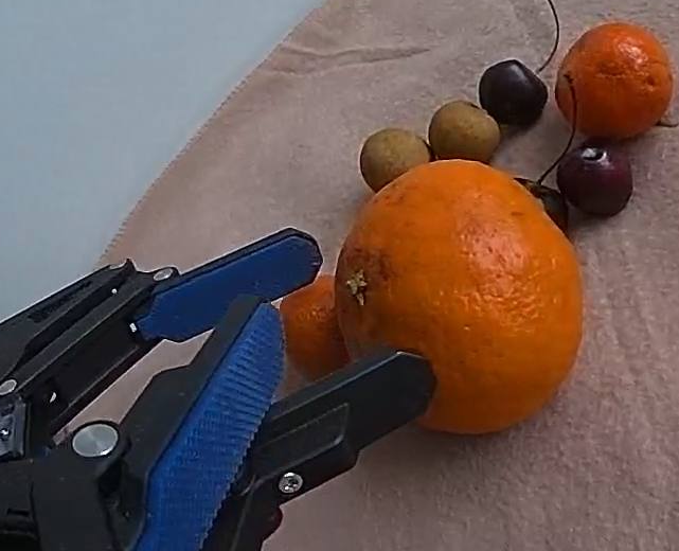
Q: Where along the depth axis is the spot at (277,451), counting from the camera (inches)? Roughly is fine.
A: 5 in
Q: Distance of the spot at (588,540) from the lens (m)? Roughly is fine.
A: 0.15 m
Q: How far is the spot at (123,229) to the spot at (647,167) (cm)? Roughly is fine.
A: 26 cm
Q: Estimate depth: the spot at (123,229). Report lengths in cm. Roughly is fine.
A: 34 cm
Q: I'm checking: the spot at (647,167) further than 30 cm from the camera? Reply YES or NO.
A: NO
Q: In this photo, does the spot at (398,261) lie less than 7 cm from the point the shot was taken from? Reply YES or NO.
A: NO
